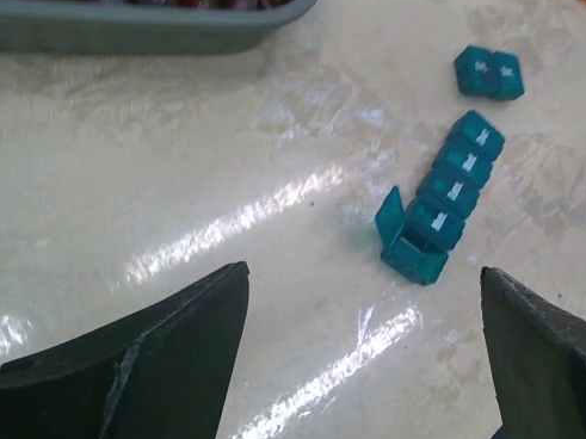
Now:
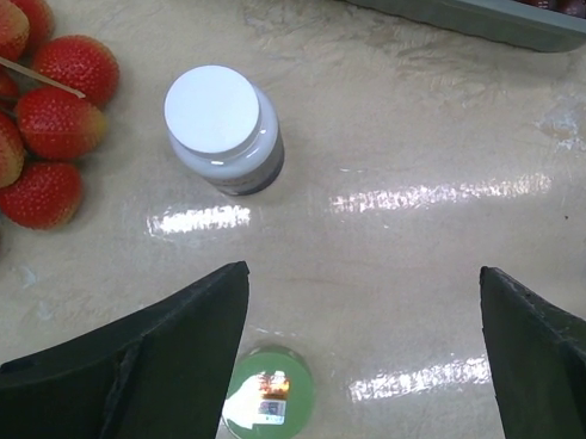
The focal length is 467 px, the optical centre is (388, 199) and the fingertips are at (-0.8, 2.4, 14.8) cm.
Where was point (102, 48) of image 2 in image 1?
out of view
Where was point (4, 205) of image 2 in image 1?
out of view
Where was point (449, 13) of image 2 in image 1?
[104, 35]
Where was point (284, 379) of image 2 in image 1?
out of view
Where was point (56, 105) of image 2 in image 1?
out of view
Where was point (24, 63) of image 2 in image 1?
out of view
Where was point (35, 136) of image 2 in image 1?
out of view
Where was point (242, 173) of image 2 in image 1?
out of view
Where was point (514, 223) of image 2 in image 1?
[264, 226]
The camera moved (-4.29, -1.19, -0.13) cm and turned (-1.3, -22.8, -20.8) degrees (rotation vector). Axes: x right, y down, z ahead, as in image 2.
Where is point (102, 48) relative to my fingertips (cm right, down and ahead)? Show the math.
Same point in image 1: out of view, so can't triangulate
Depth ≈ 25.2 cm
Right of the camera ≈ -15.7 cm
Down from the camera ≈ -8.3 cm
Offset = (right, down, depth) - fingertips = (-15.7, -8.3, 25.2) - (-0.8, 2.4, 14.8) = (-14.9, -10.7, 10.4) cm
Is that point where the fingertips would close? no
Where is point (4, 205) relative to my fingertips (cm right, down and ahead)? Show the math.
Same point in image 1: out of view, so can't triangulate
Depth ≈ 22.7 cm
Right of the camera ≈ -19.0 cm
Down from the camera ≈ 0.3 cm
Offset = (right, down, depth) - fingertips = (-19.0, 0.3, 22.7) - (-0.8, 2.4, 14.8) = (-18.2, -2.1, 7.9) cm
Is that point where the fingertips would close? no
